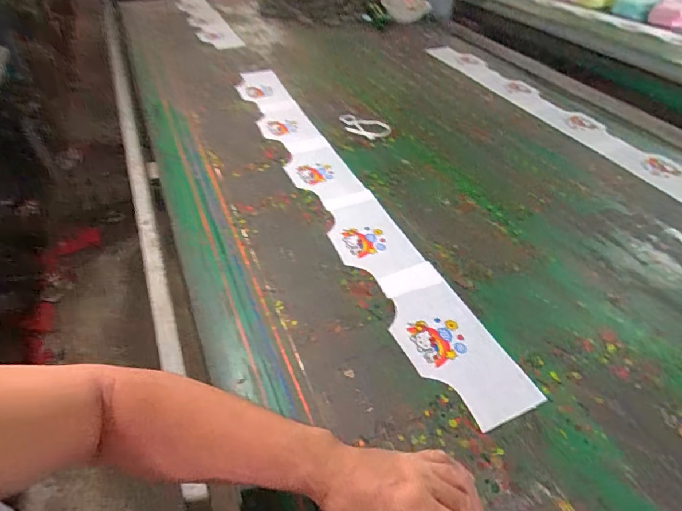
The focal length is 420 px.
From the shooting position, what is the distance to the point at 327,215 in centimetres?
82.7

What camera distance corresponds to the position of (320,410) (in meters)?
0.552

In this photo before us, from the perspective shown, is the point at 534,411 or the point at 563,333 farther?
the point at 563,333

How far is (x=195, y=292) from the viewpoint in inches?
27.43

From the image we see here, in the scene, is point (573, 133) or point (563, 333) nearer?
point (563, 333)

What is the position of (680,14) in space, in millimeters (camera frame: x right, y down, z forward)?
(1379, -978, 1710)

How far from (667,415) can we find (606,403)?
0.071 metres

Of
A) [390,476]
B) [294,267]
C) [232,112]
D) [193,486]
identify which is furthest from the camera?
[232,112]

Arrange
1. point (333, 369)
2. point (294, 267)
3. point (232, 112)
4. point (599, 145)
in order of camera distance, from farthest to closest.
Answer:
point (232, 112)
point (599, 145)
point (294, 267)
point (333, 369)

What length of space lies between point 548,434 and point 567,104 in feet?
3.132

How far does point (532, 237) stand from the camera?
0.796 meters

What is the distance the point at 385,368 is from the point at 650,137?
96.1 cm

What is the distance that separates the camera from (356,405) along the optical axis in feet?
1.816

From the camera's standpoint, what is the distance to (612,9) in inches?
72.27

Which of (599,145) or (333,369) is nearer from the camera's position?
(333,369)

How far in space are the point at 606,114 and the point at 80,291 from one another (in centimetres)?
214.1

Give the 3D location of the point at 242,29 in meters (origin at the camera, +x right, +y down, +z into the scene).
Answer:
(-0.352, -0.805, 1.500)

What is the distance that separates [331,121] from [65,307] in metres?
1.581

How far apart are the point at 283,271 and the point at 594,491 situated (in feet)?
1.686

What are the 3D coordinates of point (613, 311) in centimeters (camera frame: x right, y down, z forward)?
(43.2, 8.9, 66.8)

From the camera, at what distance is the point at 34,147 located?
229.9cm

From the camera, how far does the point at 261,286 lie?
69.8cm

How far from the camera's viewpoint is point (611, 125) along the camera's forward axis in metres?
1.080
